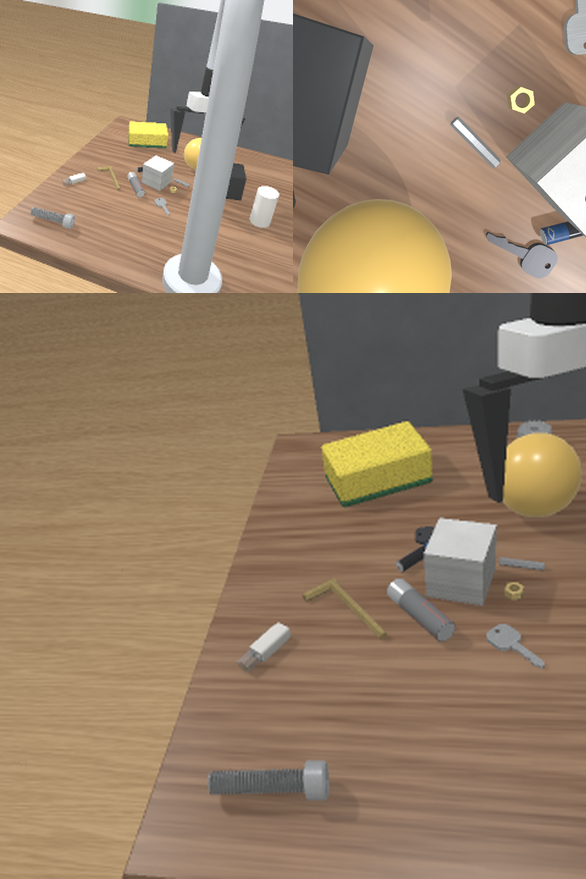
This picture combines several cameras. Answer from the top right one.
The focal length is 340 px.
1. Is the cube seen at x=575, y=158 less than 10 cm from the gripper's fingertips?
Yep
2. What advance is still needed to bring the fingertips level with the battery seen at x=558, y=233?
6 cm
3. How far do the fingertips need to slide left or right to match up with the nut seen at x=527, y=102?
5 cm to the right
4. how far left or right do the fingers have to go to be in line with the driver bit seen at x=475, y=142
2 cm to the right
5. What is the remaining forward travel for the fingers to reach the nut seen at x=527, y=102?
8 cm
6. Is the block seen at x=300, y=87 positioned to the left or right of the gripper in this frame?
Left
